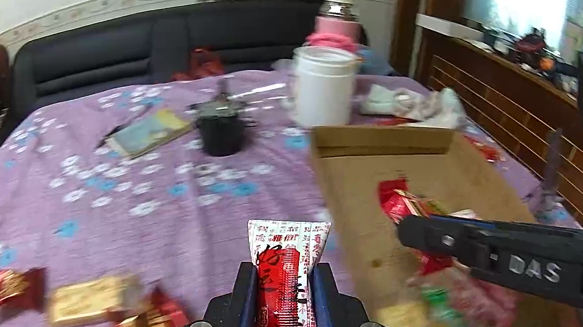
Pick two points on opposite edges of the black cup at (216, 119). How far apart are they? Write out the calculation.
Real size ≈ 5.8 cm
Opposite edges: (195, 125), (241, 113)
Apparent size = sqrt((241 - 195)^2 + (125 - 113)^2) = 48 px
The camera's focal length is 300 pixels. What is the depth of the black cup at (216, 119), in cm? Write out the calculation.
Distance from the camera = focal length * real size / apparent size = 300 * 5.8 / 48 = 36.2 cm
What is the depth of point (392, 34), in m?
1.445
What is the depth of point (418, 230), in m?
0.154
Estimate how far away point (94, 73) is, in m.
1.126
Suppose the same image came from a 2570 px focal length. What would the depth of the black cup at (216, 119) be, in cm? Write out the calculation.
Distance from the camera = focal length * real size / apparent size = 2570 * 5.8 / 48 = 310.5 cm
